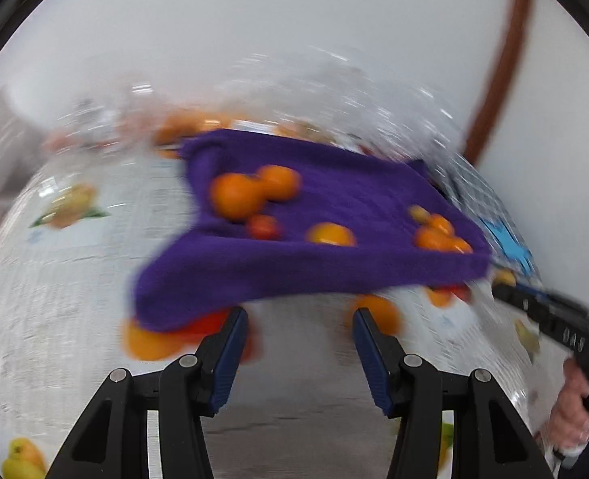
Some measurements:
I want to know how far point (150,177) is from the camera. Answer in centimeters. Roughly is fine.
23 cm.

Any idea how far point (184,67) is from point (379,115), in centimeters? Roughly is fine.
36 cm.

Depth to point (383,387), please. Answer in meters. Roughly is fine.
0.07 m.

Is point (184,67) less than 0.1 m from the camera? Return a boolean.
False

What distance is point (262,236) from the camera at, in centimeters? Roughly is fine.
19 cm.

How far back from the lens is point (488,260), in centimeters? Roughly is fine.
24 cm.

